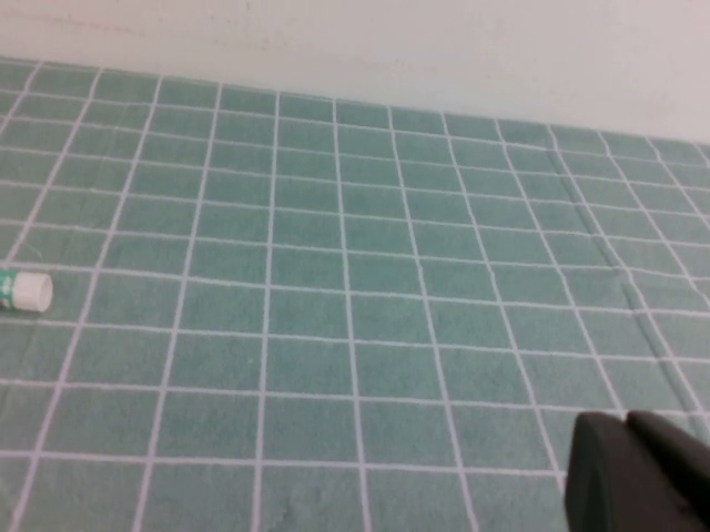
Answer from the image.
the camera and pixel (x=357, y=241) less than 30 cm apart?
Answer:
No
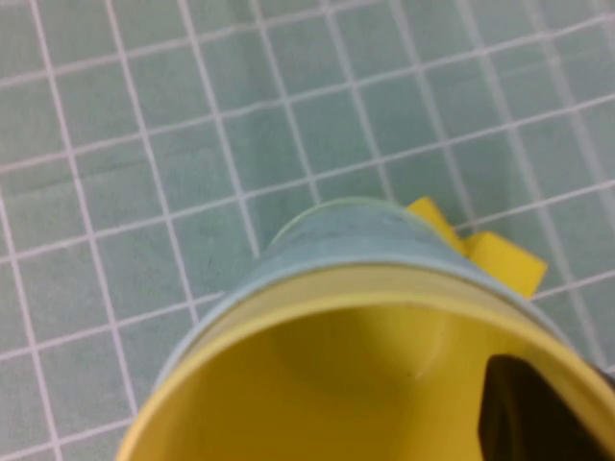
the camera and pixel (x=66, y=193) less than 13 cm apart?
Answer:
No
